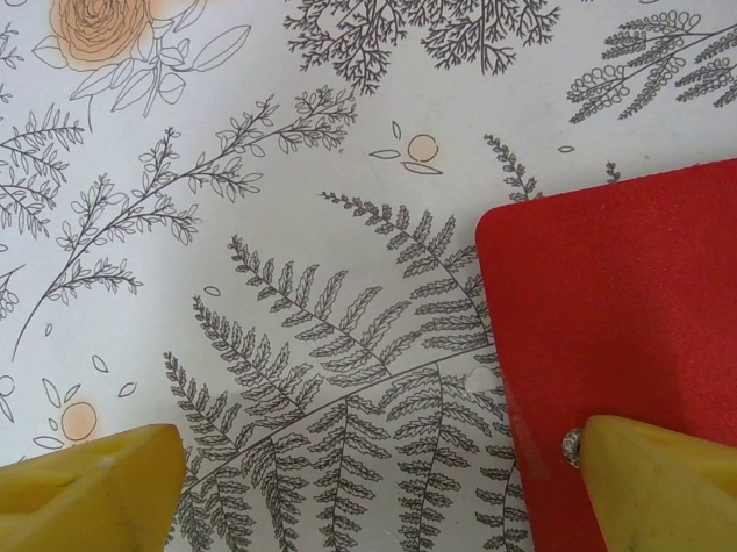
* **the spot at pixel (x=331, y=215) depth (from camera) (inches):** 4.6
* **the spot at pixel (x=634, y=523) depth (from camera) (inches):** 2.9
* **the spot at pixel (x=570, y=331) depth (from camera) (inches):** 3.8
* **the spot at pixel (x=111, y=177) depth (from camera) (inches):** 5.4
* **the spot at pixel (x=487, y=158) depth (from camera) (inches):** 4.3
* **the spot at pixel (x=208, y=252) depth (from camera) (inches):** 5.0
